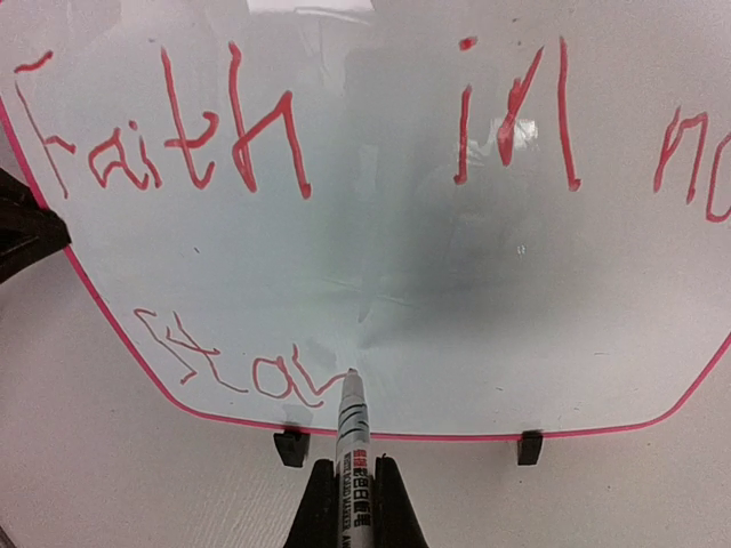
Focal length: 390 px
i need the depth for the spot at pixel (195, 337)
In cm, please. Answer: 19.1 cm
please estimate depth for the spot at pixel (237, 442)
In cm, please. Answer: 26.3 cm
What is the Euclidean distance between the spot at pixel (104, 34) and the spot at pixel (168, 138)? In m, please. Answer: 0.045 m
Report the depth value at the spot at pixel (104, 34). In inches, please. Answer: 3.7 in
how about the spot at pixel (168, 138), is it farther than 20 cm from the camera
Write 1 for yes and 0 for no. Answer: 0
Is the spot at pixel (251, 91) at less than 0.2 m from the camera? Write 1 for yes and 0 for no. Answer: 1
